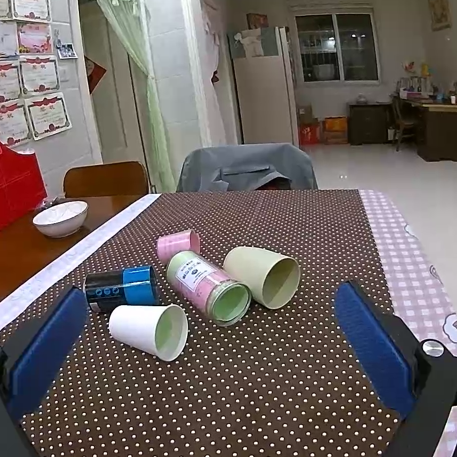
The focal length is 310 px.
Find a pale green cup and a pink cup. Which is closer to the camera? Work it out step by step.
Pale green cup: pixel (263, 275), depth ≈ 39.8 cm
Pink cup: pixel (178, 243), depth ≈ 55.5 cm
Compare the depths: 39.8 < 55.5
Answer: pale green cup
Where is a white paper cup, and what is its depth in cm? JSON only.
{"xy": [149, 330], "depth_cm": 33.4}
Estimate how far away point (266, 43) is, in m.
3.459
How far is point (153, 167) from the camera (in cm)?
267.5
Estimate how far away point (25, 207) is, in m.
1.003
